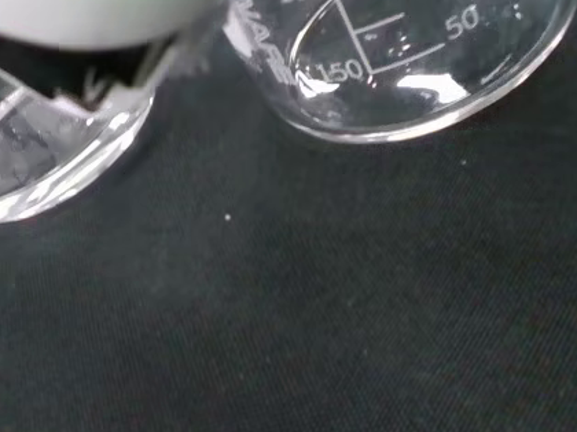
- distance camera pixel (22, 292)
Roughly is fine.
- Roughly 0.17 metres
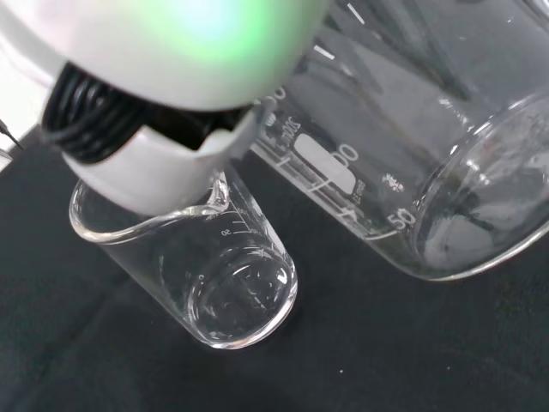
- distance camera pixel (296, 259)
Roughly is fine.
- Roughly 0.28 metres
